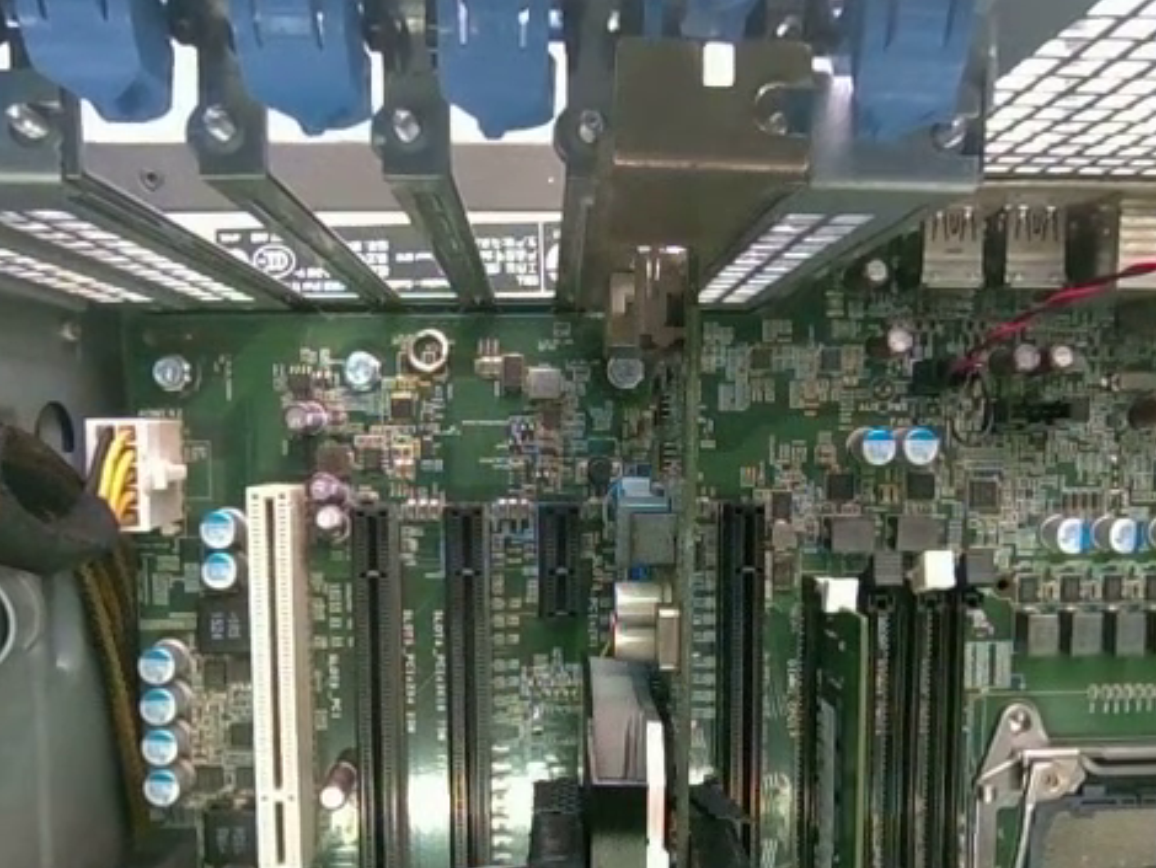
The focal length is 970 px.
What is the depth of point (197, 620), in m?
0.215
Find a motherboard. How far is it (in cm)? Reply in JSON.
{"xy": [1034, 475], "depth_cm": 22.3}
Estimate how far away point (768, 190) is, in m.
0.112
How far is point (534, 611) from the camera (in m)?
0.220
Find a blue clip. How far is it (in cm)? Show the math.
Location: (306, 30)
Opposite edges: (239, 51), (360, 30)
Span in the image = √((360 - 239)² + (51 - 30)²) = 123 px
Real span ≈ 1.2 cm
Depth = focal length · real span / span in the image = 970 · 1.2 / 123 = 9.5 cm
